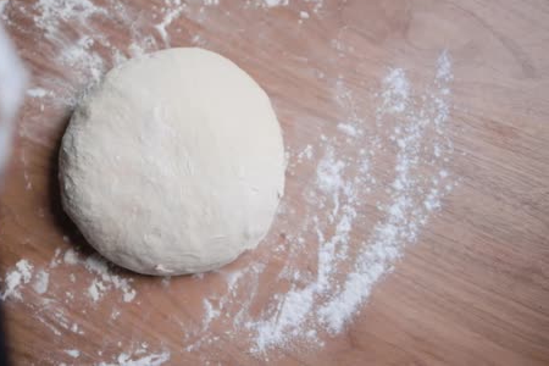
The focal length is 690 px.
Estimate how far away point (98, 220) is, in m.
0.60
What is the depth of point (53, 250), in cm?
64.8
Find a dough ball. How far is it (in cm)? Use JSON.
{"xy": [172, 162], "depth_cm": 59.3}
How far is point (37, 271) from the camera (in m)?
0.65
